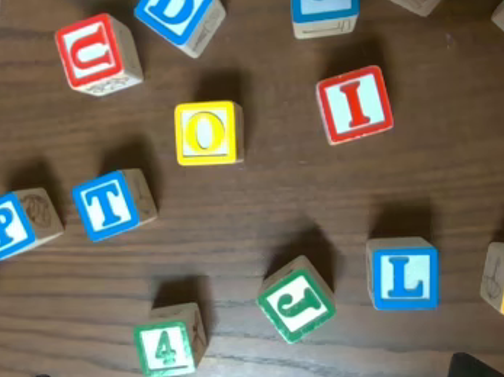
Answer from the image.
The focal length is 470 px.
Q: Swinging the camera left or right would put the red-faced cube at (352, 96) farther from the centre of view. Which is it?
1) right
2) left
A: 2
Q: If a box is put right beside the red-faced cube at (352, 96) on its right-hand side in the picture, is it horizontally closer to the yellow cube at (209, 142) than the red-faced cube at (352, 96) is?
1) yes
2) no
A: 2
